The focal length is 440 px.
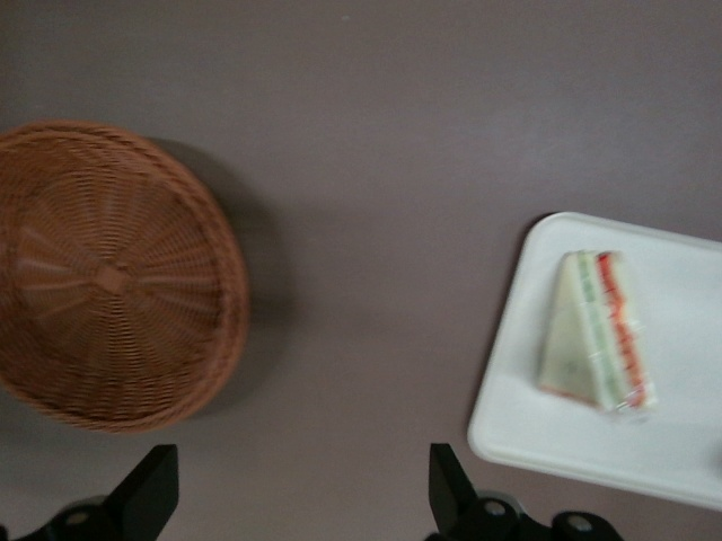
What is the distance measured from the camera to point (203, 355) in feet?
1.417

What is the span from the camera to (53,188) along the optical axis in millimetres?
412

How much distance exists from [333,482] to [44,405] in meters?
0.300

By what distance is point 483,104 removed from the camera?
390 millimetres

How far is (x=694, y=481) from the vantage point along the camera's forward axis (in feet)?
1.483

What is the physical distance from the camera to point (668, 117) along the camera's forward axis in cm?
38.3

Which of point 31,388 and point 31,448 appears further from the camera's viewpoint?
point 31,448

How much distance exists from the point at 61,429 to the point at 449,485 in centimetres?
52.8

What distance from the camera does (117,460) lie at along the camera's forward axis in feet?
1.601

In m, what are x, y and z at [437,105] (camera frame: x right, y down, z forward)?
(0.066, -0.154, 0.393)

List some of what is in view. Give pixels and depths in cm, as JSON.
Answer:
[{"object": "sandwich", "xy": [597, 333], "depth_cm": 36.9}, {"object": "basket", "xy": [107, 276], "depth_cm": 43.3}, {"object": "tray", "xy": [530, 418], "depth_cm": 44.5}]

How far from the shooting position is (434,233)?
416 mm

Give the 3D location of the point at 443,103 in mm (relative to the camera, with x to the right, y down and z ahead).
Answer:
(72, -156, 392)

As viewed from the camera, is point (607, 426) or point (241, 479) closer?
point (607, 426)

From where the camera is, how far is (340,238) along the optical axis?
1.385 ft

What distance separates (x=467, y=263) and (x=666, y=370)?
22.6 centimetres

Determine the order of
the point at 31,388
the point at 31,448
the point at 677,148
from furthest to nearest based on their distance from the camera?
the point at 31,448 → the point at 31,388 → the point at 677,148

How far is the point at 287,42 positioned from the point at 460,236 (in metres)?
0.236
